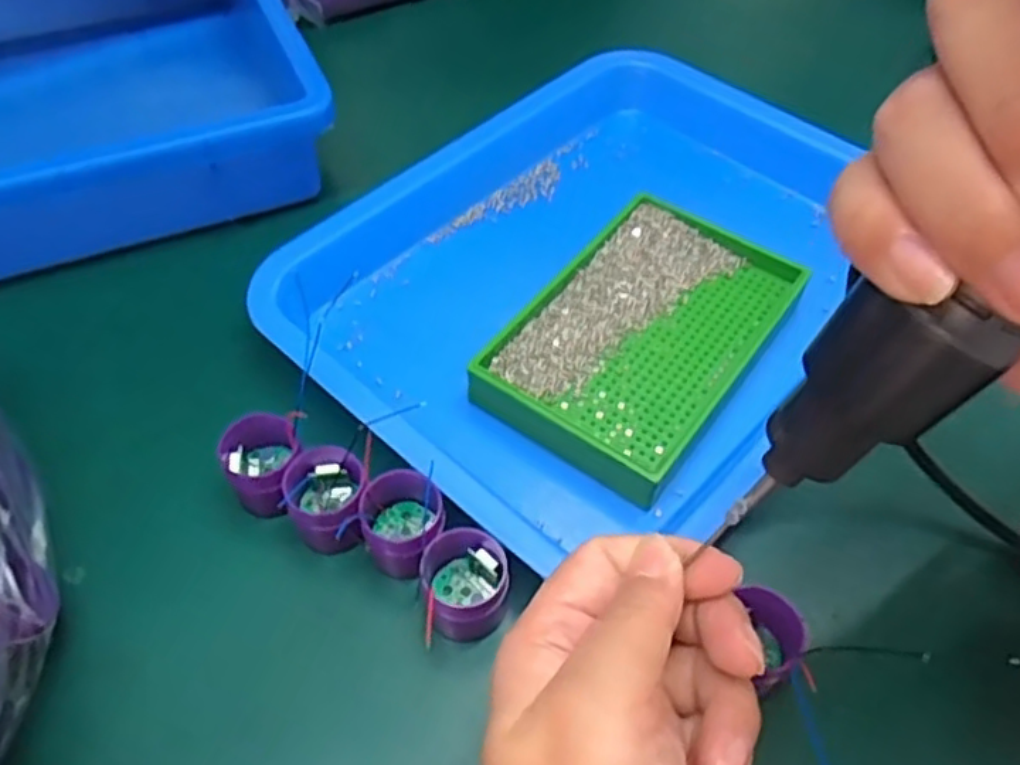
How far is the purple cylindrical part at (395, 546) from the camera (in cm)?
30.6
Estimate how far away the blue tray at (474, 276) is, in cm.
39.0
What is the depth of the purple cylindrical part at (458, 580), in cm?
29.2
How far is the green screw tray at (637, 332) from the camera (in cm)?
36.3
